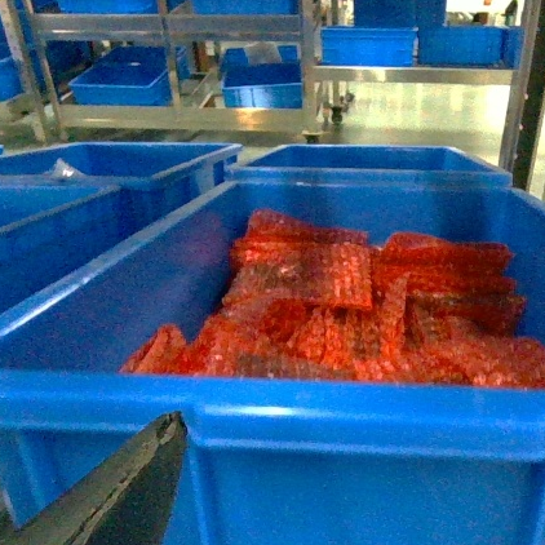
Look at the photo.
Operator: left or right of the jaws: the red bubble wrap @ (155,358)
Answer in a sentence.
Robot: To reach the red bubble wrap @ (155,358), the hand has to go left.
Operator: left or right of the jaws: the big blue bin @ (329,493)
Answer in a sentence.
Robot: To reach the big blue bin @ (329,493), the hand has to go left.
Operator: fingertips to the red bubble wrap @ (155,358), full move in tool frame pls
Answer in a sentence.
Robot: Measured from the fingertips in the end effector's frame, the red bubble wrap @ (155,358) lies 0.133 m left, 0.123 m down and 0.193 m forward.
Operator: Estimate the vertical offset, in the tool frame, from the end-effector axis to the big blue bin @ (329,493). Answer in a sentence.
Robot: The gripper's vertical error to the big blue bin @ (329,493), expressed in its own frame, is 0.092 m down.
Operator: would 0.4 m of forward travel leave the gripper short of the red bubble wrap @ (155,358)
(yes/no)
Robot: No.
